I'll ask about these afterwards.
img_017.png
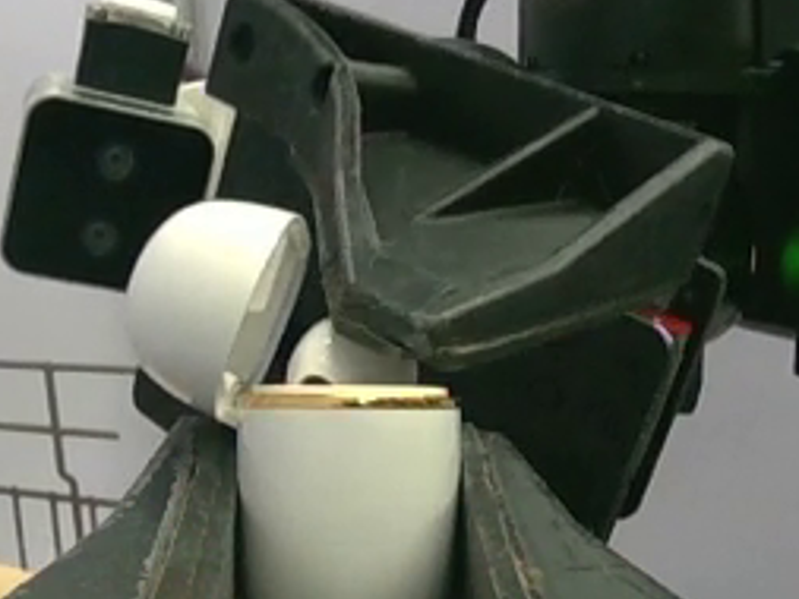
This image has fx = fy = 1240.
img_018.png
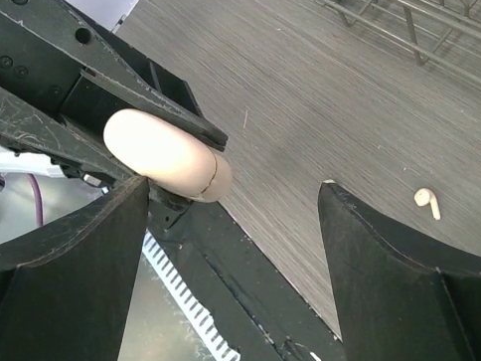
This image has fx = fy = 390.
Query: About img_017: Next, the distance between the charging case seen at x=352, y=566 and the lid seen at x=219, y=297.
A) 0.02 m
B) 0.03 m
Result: B)
